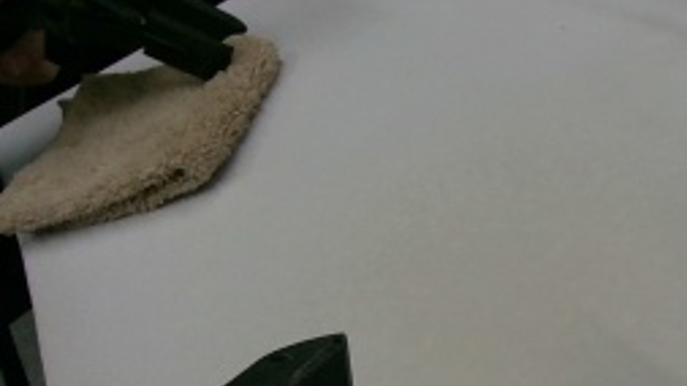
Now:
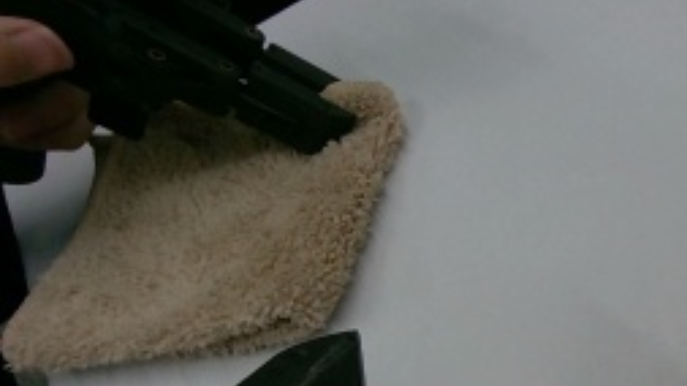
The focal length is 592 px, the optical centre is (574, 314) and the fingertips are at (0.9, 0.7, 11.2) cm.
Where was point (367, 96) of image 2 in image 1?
[251, 43]
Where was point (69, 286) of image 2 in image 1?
[35, 176]
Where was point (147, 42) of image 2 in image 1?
out of view
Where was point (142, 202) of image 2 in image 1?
[89, 128]
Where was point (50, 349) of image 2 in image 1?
[21, 211]
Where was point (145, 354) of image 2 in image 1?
[87, 208]
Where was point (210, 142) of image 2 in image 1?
[141, 87]
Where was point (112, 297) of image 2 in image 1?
[65, 179]
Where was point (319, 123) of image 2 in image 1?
[204, 52]
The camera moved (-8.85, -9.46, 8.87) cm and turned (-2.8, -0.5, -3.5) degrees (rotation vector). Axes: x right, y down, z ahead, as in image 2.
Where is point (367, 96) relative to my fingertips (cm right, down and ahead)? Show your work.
Match in image 1: (251, 43)
Lens distortion: small
With the camera's turn undone = (251, 43) rotated by (2.8, 0.5, 3.5) degrees = (268, -11)
Disparity in y = -11 - 96 = -107 px
Pixels from centre = -11 - 314 = -325 px
Depth = (focal length * move down - pixels from centre * move ahead) / disparity = (592 * (-9.46) - (-325) * 8.87) / (-107) = (-5600.32 - (-2882.75)) / (-107) = -2717.57 / (-107) = 25.4 cm
Right of the camera = (x - centre x) * depth / focal length = (367 - 574) * 25.4 / 592 = -8.9 cm
Down from the camera = (y - centre y) * depth / focal length = (96 - 314) * 25.4 / 592 = -9.4 cm
Offset = (right, down, depth) - fingertips = (-8.9, -9.4, 25.4) - (0.9, 0.7, 11.2) = (-9.8, -10.1, 14.2) cm
Would closing now pinch that exact spot? no
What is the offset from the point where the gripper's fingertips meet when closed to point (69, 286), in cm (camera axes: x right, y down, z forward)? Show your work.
Match in image 1: (35, 176)
Lens distortion: small
With the camera's turn undone = (35, 176) rotated by (2.8, 0.5, 3.5) degrees = (47, 113)
Disparity in y = 113 - 286 = -173 px
Pixels from centre = 113 - 314 = -201 px
Depth = (focal length * move down - pixels from centre * move ahead) / disparity = (592 * (-9.46) - (-201) * 8.87) / (-173) = (-5600.32 - (-1782.87)) / (-173) = -3817.45 / (-173) = 22.1 cm
Right of the camera: about -19.1 cm
Down from the camera: about -1.1 cm
Offset = (right, down, depth) - fingertips = (-19.1, -1.1, 22.1) - (0.9, 0.7, 11.2) = (-20.0, -1.8, 10.9) cm
Would closing now pinch that exact spot? no
